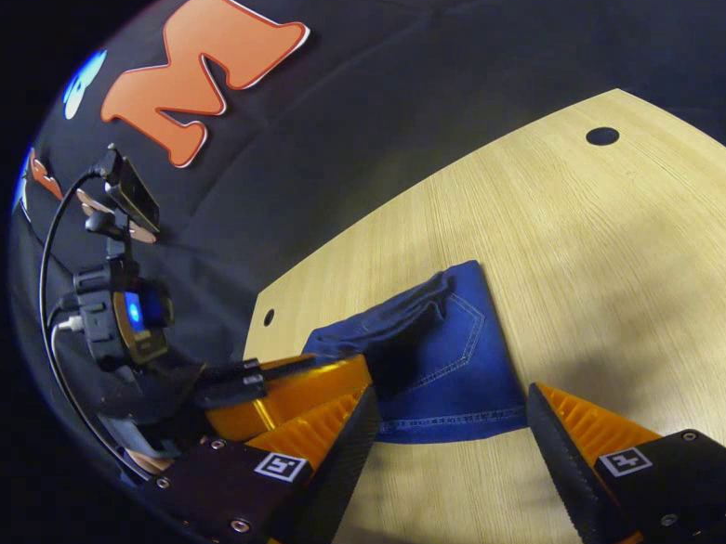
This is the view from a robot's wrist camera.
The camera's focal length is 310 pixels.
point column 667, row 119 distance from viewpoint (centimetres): 21
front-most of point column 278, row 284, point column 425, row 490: point column 425, row 490
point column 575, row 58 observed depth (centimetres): 28
